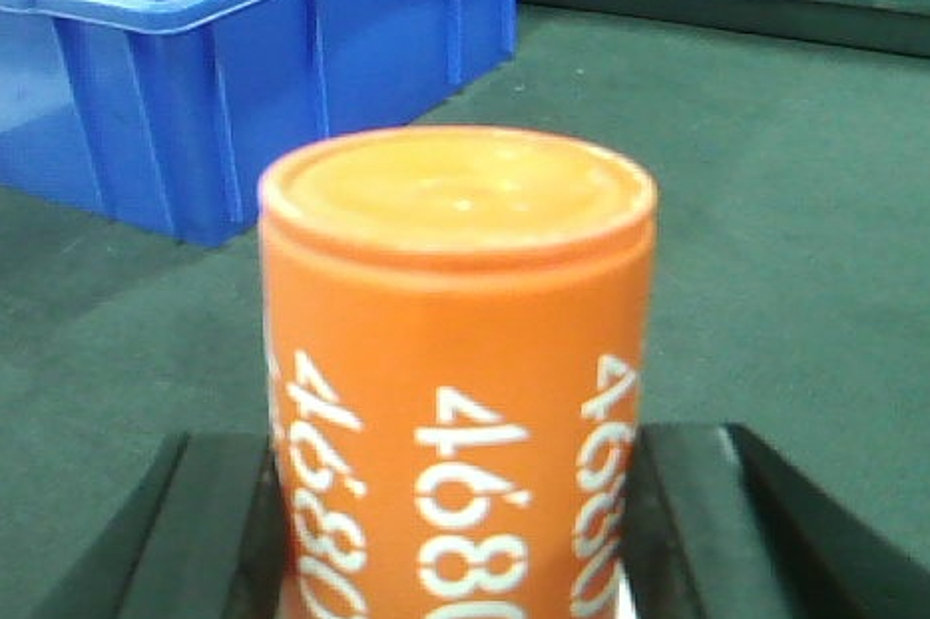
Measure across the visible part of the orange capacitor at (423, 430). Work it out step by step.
Real span: about 3.8 cm
Opposite edges: (271, 430), (634, 430)
Span in pixels = 634 - 271 = 363 px
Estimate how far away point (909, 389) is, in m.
0.52
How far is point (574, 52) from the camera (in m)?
0.97
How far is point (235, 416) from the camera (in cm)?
50.7
